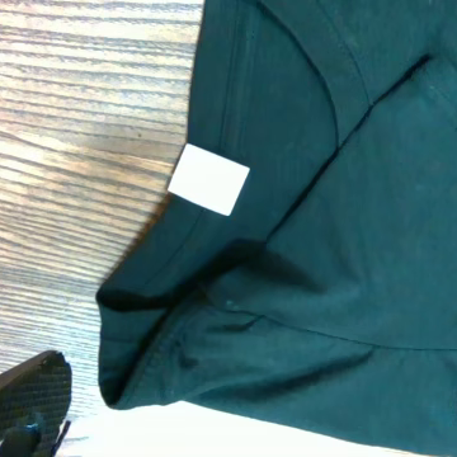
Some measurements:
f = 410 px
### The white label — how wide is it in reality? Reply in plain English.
3.4 centimetres, roughly.

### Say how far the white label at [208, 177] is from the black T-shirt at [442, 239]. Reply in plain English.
That's roughly 13.6 centimetres.

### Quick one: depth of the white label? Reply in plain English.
Approximately 21.2 centimetres.

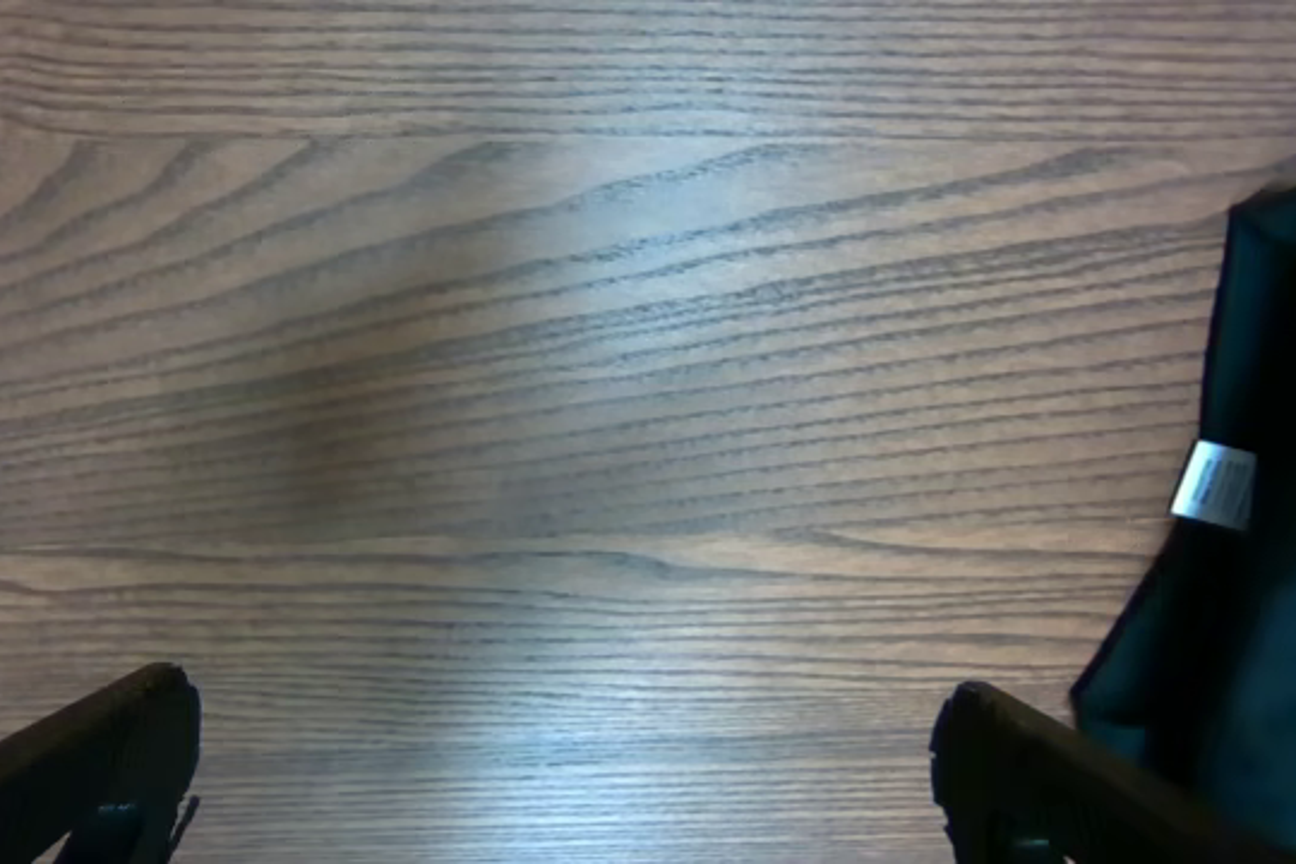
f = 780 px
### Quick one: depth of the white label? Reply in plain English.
Approximately 25.8 centimetres.

